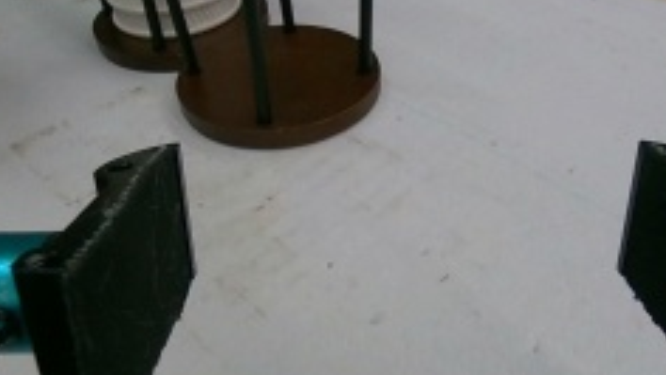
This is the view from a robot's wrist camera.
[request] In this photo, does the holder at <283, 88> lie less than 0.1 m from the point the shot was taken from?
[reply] No
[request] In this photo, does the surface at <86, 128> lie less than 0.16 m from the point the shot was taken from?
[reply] No
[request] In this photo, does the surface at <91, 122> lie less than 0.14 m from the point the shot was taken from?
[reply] No
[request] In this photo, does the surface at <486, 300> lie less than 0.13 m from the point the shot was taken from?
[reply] No
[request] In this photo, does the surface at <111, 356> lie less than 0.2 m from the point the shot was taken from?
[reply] Yes
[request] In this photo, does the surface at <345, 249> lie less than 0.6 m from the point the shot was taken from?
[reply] Yes
